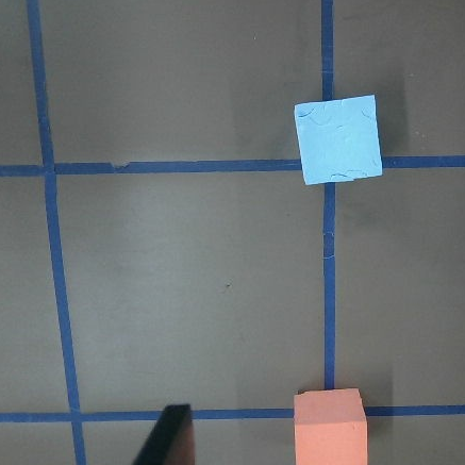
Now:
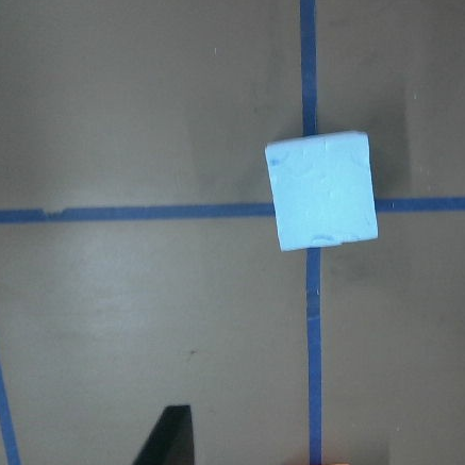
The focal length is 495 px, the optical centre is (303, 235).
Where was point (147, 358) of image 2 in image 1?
[190, 290]
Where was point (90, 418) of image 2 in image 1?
[140, 344]
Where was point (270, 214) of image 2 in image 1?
[295, 167]
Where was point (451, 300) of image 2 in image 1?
[443, 243]
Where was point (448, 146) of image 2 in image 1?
[438, 113]
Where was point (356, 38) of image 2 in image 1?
[365, 27]
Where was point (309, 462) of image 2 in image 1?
[323, 386]
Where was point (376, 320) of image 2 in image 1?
[380, 260]
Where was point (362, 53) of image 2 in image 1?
[369, 39]
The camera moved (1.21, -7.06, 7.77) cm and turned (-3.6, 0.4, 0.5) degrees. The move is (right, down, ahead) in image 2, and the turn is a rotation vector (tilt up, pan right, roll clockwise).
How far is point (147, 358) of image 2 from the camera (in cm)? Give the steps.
Same point in image 1: (190, 290)
Lens distortion: small
Corrected for the turn = (190, 290) rotated by (3.6, -0.4, -0.5) degrees = (187, 260)
Shift in y = 260 - 358 = -98 px
Pixels from centre = 260 - 235 = 25 px
Depth = (focal length * move down - pixels from centre * move ahead) / shift = (495 * (-7.06) - 25 * 7.77) / (-98) = (-3494.7 - 194.25) / (-98) = -3688.95 / (-98) = 37.6 cm
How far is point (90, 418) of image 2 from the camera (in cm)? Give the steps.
Same point in image 1: (140, 344)
Lens distortion: small
Corrected for the turn = (140, 344) rotated by (3.6, -0.4, -0.5) degrees = (139, 313)
Shift in y = 313 - 418 = -105 px
Pixels from centre = 313 - 235 = 78 px
Depth = (focal length * move down - pixels from centre * move ahead) / shift = (495 * (-7.06) - 78 * 7.77) / (-105) = (-3494.7 - 606.06) / (-105) = -4100.76 / (-105) = 39.1 cm
